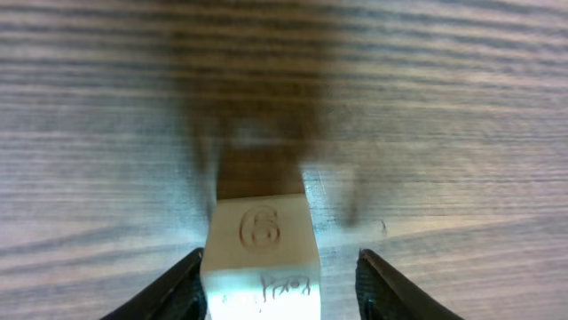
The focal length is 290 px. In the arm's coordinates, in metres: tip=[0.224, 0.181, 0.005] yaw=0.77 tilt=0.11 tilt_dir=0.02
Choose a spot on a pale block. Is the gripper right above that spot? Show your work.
Pale block: at (261, 257)
Going straight down, the gripper lands at: (280, 264)
Offset right in the image ≈ -0.006 m
Offset up in the image ≈ 0.017 m
Image right, in the arm's axes = (cos(yaw), sin(yaw)) = (cos(0.77), sin(0.77)) = (0.718, 0.696)
Image up, in the arm's axes = (-sin(yaw), cos(yaw)) = (-0.696, 0.718)
Move = offset right × image right + offset up × image up = -0.006 × (0.718, 0.696) + 0.017 × (-0.696, 0.718) = (-0.016, 0.008) m
Goal = tip + move = (0.224, 0.181) + (-0.016, 0.008) = (0.208, 0.189) m
Length of the move = √((-0.016)² + 0.008²) = 0.018 m
Lined up (within 0.02 m)? 0.018 < 0.02, so yes
